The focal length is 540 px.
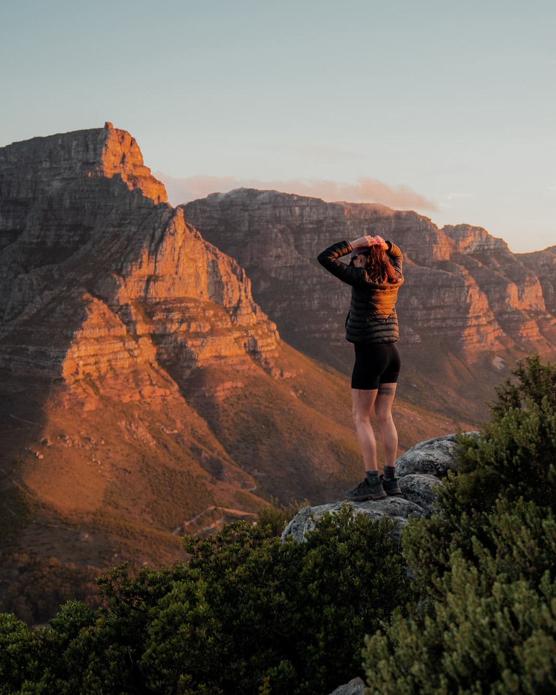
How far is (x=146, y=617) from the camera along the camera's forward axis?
8.97 metres

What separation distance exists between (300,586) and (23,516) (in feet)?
218

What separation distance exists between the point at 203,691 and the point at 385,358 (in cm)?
582

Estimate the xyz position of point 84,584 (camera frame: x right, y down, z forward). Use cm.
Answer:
(-2020, 2479, 5647)

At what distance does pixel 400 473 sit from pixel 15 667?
8.61m

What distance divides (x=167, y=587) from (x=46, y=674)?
2.15 meters

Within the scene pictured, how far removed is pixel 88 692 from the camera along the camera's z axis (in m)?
7.80

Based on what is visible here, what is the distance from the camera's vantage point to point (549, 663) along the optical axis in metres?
4.00

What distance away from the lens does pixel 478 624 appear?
15.1ft

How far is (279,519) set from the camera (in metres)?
20.8

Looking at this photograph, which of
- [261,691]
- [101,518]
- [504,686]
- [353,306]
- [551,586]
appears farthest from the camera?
[101,518]

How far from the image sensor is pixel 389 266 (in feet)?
32.1

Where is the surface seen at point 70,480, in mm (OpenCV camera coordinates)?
(-29390, 18878, 76562)

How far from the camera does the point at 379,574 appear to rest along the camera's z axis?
8219 mm

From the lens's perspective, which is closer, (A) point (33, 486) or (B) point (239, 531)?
(B) point (239, 531)

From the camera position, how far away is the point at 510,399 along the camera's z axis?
31.0ft

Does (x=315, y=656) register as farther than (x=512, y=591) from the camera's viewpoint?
Yes

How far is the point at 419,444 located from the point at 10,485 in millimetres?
68584

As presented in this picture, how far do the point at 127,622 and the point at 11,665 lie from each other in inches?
79.3

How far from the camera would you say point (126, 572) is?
997 centimetres

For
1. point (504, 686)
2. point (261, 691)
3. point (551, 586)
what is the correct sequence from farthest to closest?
1. point (261, 691)
2. point (551, 586)
3. point (504, 686)

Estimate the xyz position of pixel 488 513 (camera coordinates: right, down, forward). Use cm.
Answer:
(265, 208, 677)
